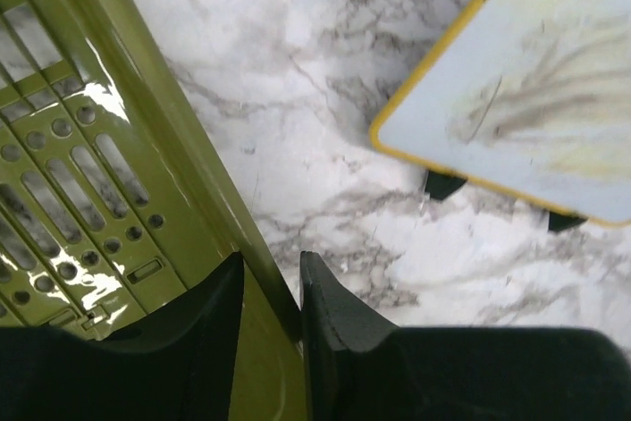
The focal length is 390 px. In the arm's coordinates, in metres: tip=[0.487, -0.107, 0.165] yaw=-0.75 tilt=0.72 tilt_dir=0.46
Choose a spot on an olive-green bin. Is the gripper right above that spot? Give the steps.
Olive-green bin: pixel (68, 134)
Where the gripper would land: (272, 259)
Error right in the picture ≈ -0.092 m
Error up in the picture ≈ 0.046 m
Picture right, in the arm's axes = (cos(yaw), sin(yaw)) = (cos(-0.75), sin(-0.75)) = (0.732, -0.682)
Picture up, in the arm's axes = (-sin(yaw), cos(yaw)) = (0.682, 0.732)
Move = error right * picture right + error up * picture up = -0.092 * (0.732, -0.682) + 0.046 * (0.682, 0.732) = (-0.036, 0.096) m
New position = tip + move = (0.487, -0.107) + (-0.036, 0.096) = (0.451, -0.011) m
Distance to move = sqrt((-0.036)^2 + 0.096^2) = 0.103 m
Lined up (within 0.02 m)? 0.103 >= 0.02, so no
